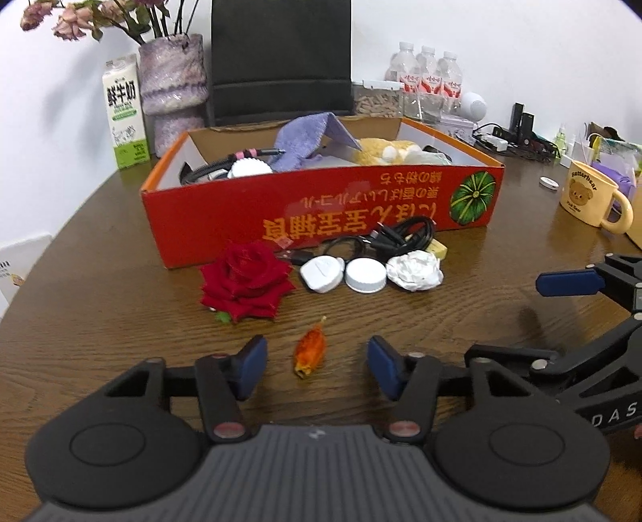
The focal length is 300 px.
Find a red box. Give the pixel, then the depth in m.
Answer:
(321, 209), 0.228 m

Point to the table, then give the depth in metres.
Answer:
(100, 321), 0.182 metres

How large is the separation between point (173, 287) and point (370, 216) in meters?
0.17

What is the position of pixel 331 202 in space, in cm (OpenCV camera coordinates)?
(1.0, -5.0, 22.6)

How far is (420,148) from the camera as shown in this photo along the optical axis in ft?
1.13

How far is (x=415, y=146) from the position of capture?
0.34 metres

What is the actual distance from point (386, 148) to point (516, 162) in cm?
45.0

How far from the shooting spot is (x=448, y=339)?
0.17 m

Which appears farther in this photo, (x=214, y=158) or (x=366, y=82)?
(x=366, y=82)

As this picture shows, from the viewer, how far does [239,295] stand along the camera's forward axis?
0.18m

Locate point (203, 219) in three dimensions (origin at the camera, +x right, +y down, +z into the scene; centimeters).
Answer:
(-8.4, -3.6, 20.7)

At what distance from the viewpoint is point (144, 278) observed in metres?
0.22

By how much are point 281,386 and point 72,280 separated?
23.5 centimetres

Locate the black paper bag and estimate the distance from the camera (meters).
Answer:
(280,60), 0.439 meters

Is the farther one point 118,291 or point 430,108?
point 430,108

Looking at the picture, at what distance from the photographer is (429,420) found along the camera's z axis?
0.06 metres

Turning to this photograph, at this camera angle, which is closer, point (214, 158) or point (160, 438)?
point (160, 438)

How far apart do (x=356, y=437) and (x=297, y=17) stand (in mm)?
587

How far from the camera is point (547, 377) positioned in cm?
8.9

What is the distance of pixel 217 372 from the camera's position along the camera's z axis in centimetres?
8.8
